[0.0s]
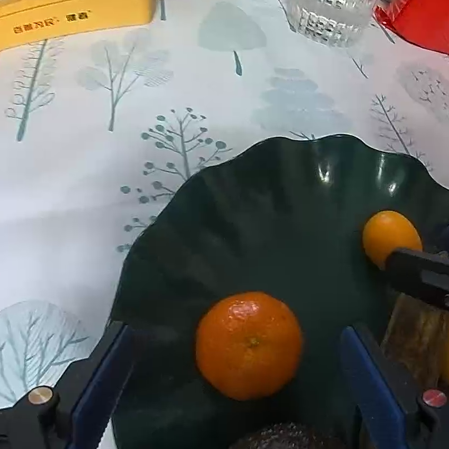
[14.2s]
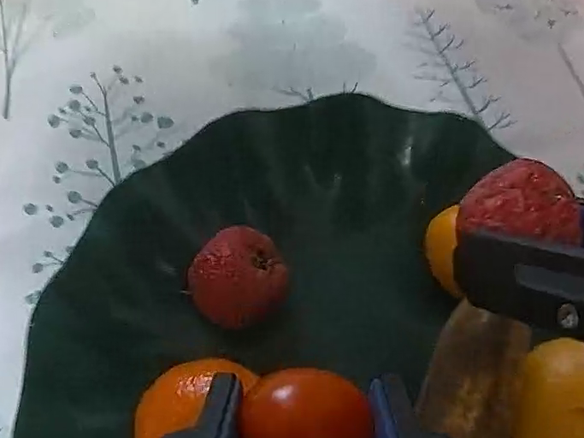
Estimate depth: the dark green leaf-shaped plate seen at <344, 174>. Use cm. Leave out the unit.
19.5
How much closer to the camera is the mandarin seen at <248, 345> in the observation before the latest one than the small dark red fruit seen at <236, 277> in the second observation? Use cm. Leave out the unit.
3.4
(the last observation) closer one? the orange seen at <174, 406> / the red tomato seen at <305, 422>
red tomato
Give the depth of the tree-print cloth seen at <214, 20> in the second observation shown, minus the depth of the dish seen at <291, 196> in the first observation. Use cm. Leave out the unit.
4.4
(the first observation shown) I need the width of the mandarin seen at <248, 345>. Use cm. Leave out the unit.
4.5
